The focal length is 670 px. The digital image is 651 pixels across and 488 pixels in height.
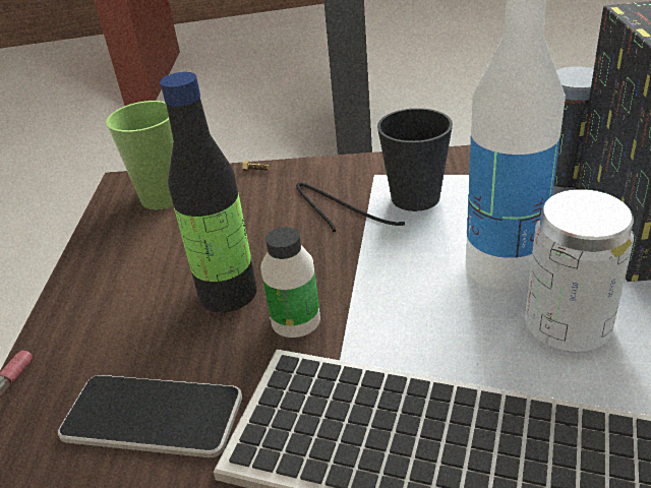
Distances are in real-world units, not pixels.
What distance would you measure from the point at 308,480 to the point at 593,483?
0.197 metres

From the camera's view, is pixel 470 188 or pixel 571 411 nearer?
pixel 571 411

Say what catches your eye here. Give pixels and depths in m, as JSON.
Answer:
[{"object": "bottle", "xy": [290, 284], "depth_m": 0.587}, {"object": "cup", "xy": [415, 159], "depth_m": 0.722}, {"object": "keyboard", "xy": [423, 434], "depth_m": 0.505}, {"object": "phone", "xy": [153, 416], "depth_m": 0.554}]

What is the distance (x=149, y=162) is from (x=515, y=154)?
0.424 m

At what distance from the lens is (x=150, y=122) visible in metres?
0.825

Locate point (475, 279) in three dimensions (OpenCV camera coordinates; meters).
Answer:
(0.149, 0.035, 0.665)

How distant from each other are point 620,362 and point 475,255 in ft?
0.525

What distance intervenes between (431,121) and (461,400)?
357 millimetres

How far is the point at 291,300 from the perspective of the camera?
1.963ft

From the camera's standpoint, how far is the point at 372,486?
1.555 ft

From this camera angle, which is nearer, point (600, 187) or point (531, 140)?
point (531, 140)

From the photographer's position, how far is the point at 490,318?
622 mm

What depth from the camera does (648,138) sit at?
0.575 metres

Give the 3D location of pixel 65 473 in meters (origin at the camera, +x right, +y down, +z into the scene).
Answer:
(-0.204, 0.180, 0.527)

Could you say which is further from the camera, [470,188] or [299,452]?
[470,188]

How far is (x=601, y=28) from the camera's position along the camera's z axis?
25.83 inches

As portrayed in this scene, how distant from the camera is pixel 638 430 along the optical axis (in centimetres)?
49.1

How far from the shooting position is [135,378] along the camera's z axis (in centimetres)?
59.0
